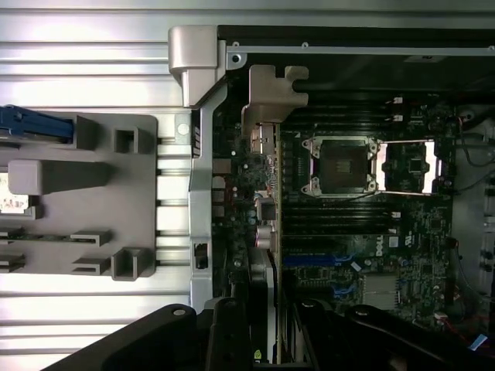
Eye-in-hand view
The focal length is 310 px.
Query: From the viewpoint of someone standing in front of the camera but facing away from the lens, on which side, right or left, does the cpu socket located at x=343, y=162 sit relative to the silvery-tan bracket located at x=196, y=54? Format: JSON
Result: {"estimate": "right"}
Query: If this image were split down the middle into two tiles, which tile would lack the cpu socket located at x=343, y=162, right or left? Format: JSON
Result: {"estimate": "left"}
